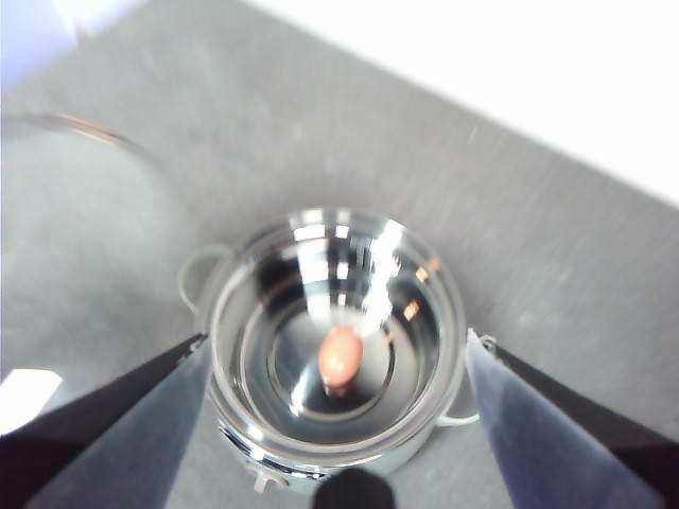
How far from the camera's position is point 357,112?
0.734m

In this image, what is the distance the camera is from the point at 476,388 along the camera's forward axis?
0.125 m

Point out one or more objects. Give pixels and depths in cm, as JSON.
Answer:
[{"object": "pot", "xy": [229, 317], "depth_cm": 44.6}, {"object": "brown egg", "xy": [341, 357], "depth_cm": 47.1}]

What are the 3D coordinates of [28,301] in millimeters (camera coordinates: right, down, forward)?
(-383, 59, 575)

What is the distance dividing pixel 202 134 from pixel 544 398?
69.7 cm

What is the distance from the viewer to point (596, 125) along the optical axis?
64.9cm

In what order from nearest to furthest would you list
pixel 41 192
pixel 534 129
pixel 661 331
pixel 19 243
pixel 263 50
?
pixel 661 331
pixel 19 243
pixel 41 192
pixel 534 129
pixel 263 50

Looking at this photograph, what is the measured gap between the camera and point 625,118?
0.616 m

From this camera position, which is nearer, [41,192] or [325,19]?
[41,192]

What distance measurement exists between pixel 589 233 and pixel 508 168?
0.140 metres

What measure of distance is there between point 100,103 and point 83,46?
14.5 cm

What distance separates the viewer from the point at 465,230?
0.631m

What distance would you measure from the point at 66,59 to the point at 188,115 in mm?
248

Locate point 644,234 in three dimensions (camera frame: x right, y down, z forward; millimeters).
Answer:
(385, -23, 625)

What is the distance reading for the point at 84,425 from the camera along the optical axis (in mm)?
79

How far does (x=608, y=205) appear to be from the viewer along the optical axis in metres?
0.648

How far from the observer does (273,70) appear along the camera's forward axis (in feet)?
2.547

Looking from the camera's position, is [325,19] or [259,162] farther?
[325,19]
